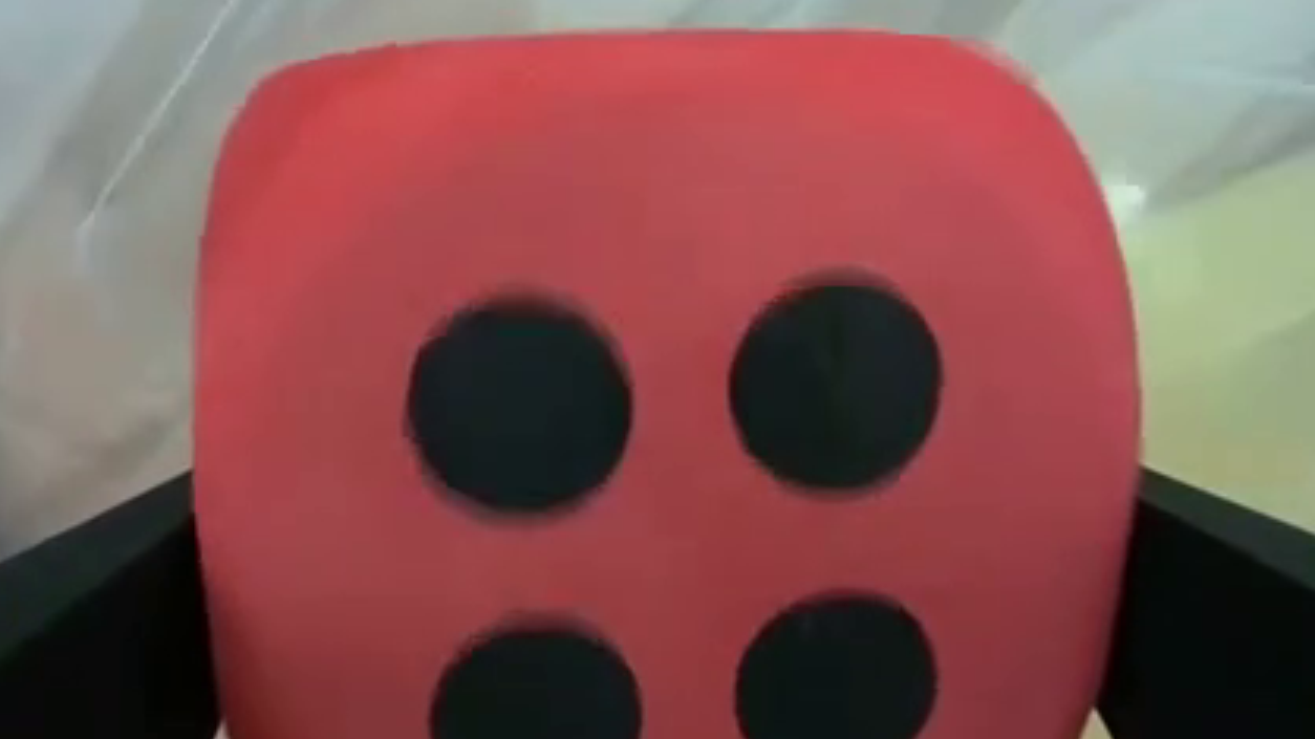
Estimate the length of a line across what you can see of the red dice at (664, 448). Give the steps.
True size ≈ 7.3 cm
Endpoints: (196, 448), (1137, 448)
Size in pixels = 1137 − 196 = 941 px
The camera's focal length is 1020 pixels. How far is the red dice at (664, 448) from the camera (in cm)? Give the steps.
Depth = focal length × true size ÷ size in pixels = 1020 × 7.3 ÷ 941 = 7.9 cm
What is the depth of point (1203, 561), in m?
0.080
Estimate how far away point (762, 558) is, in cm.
7.9
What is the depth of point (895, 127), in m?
0.075
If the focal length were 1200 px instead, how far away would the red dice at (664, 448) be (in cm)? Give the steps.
Depth = focal length × true size ÷ size in pixels = 1200 × 7.3 ÷ 941 = 9.3 cm
